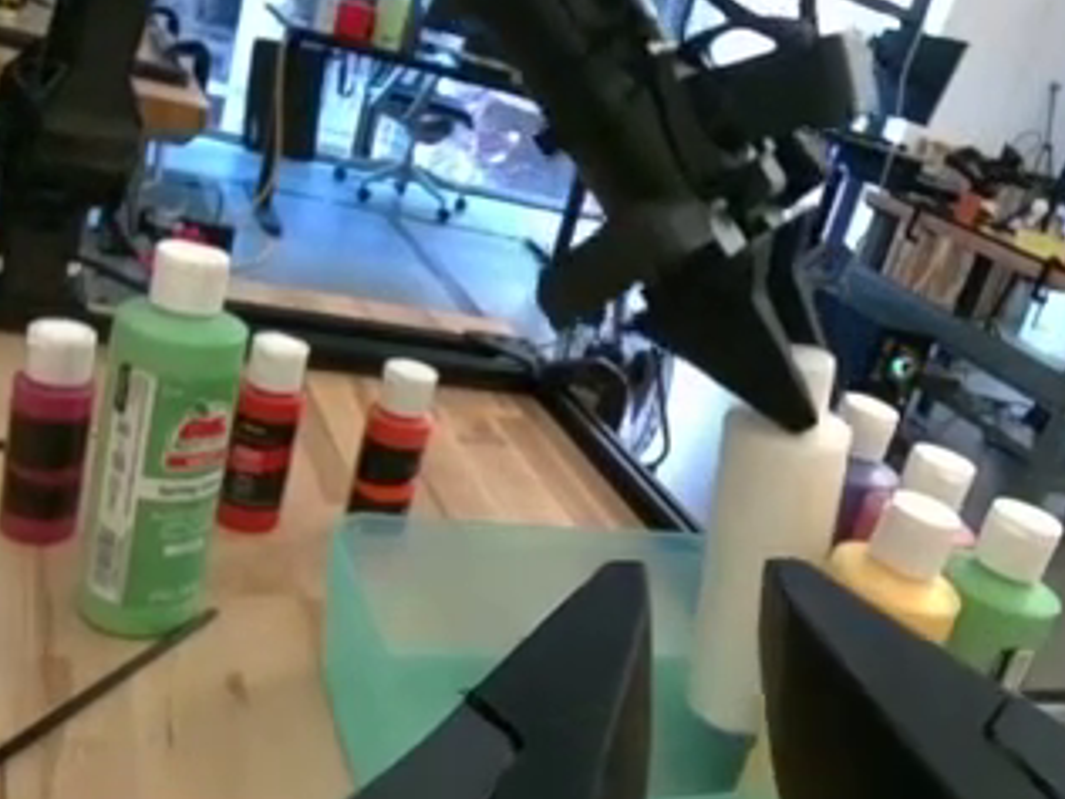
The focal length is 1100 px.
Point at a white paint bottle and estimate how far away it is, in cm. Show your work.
Position in the image: (729, 574)
Opposite edges: (725, 731), (807, 345)
Apparent size = sqrt((807 - 725)^2 + (731 - 345)^2) = 395 px
Actual size: about 16.1 cm
Depth = focal length * actual size / apparent size = 1100 * 16.1 / 395 = 44.8 cm
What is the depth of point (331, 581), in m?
0.451
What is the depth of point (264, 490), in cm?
55.0
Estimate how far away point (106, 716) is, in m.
0.410
